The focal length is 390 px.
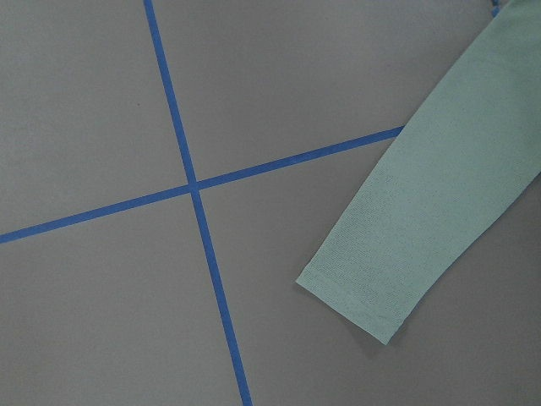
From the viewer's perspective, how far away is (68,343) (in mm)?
433

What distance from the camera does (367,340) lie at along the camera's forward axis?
0.424 meters

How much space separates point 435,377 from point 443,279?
10.4 cm

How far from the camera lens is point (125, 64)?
468 mm

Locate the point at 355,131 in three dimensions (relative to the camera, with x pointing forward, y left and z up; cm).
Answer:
(45.1, -9.7, 8.5)

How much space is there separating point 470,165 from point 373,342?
22.4 cm

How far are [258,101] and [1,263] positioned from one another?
1.141ft

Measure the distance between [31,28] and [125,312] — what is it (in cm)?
36.2

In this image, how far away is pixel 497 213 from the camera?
0.433 meters

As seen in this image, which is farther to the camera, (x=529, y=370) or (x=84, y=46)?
(x=84, y=46)

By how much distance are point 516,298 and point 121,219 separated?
44.5 cm

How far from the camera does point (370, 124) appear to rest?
0.451 metres

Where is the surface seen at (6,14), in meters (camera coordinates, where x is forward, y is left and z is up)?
(0.481, 0.326, 0.235)

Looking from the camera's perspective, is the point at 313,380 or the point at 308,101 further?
the point at 308,101

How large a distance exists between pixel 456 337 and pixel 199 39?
445 mm

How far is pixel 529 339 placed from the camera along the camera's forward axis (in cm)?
41.8

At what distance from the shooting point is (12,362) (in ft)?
1.421

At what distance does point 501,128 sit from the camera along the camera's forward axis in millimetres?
442

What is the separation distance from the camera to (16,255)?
0.447 m

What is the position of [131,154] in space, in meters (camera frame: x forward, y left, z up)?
(0.456, 0.162, 0.059)

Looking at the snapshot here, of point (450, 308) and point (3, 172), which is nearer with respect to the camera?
point (450, 308)
